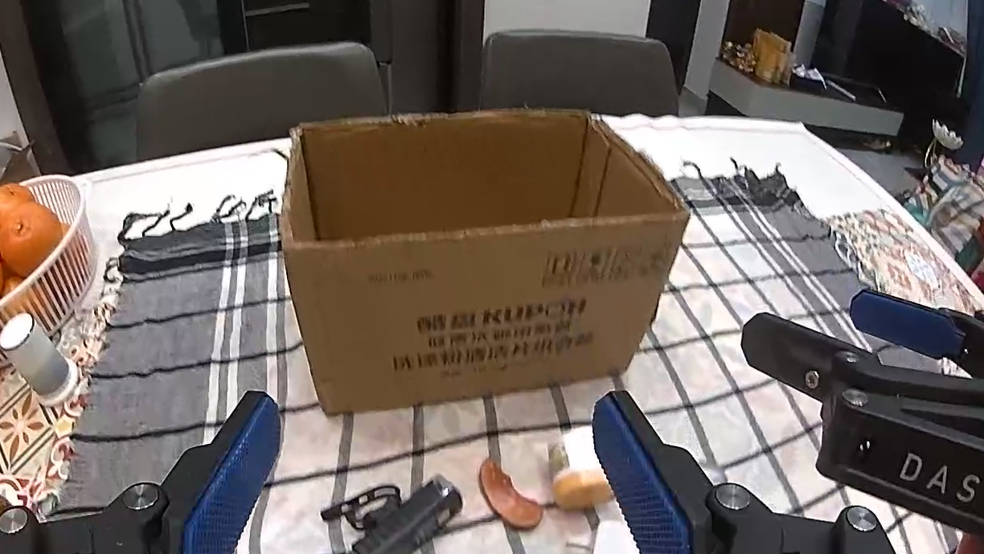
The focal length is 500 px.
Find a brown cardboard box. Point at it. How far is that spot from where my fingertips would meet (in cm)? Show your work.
Where the fingertips would meet: pixel (434, 397), depth ≈ 13.1 cm
Brown cardboard box: pixel (497, 249), depth ≈ 24.7 cm
Ahead = object depth - fingertip depth = 24.7 - 13.1 = 11.6 cm
Right of the fingertips ≈ 3.1 cm
Down from the fingertips ≈ -4.4 cm
Straight-line distance = √(ahead² + right² + down²) = √(11.6² + 3.1² + (-4.4)²) = 12.8 cm
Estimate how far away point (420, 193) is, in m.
0.39
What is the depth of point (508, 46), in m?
0.71
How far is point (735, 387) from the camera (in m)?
0.34
